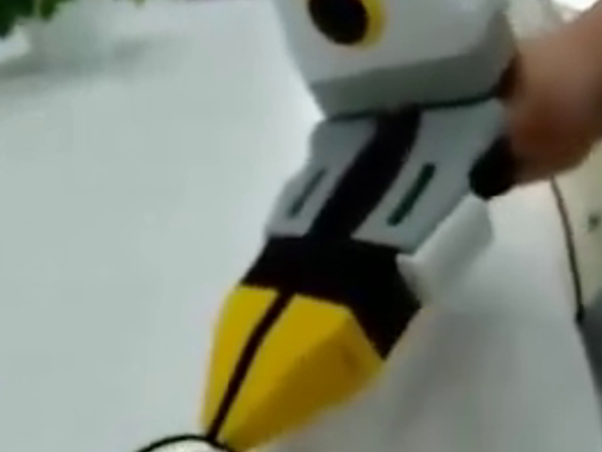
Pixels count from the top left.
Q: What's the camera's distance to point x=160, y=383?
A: 18.6 centimetres.
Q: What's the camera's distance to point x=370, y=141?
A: 17.1 centimetres.
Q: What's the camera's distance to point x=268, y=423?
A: 12.0 centimetres.
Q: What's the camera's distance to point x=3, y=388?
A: 17.0 centimetres.
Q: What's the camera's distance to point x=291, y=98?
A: 52.0 centimetres.
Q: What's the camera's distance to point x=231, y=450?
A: 12.1 centimetres.
